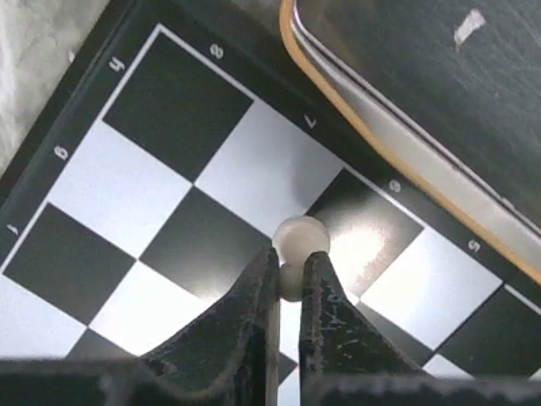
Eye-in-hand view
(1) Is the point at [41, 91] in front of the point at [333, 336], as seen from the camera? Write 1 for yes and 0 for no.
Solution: 0
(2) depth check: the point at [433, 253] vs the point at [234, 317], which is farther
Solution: the point at [433, 253]
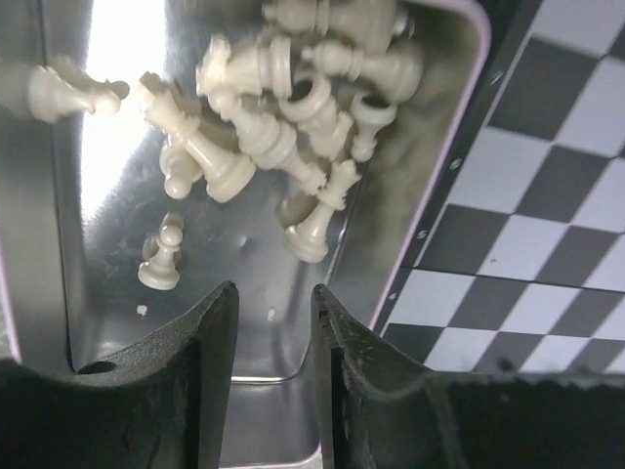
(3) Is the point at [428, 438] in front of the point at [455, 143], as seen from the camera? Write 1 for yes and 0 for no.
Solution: 1
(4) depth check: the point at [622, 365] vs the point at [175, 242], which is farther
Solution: the point at [622, 365]
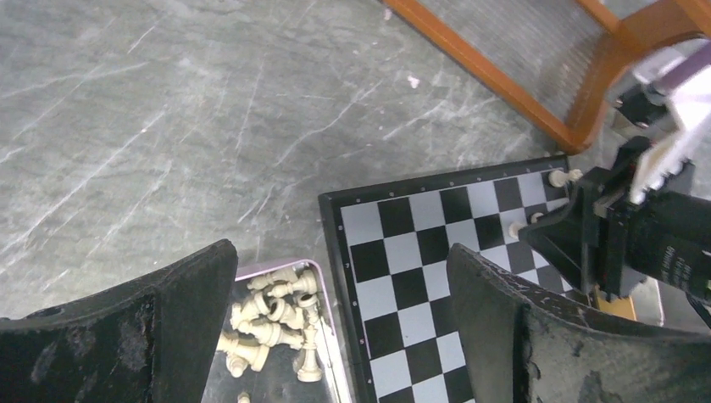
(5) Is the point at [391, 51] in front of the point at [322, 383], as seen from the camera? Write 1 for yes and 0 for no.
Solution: 0
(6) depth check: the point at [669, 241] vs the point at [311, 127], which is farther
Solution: the point at [311, 127]
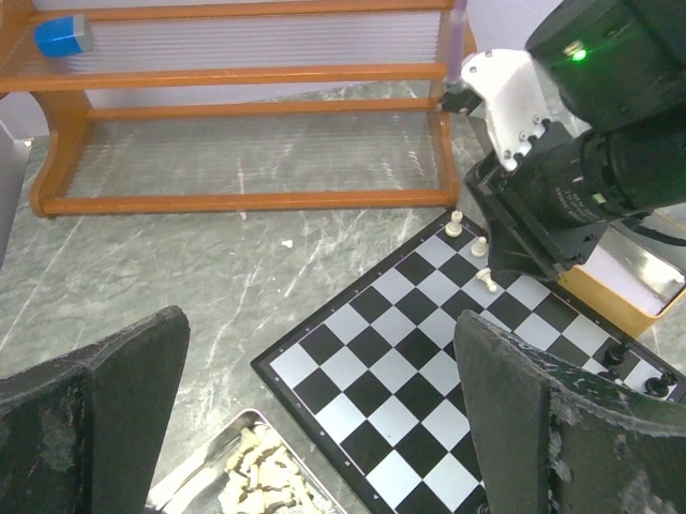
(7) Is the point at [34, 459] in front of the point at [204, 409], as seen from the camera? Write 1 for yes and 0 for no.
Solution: 1
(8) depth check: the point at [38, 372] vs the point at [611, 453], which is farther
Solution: the point at [38, 372]
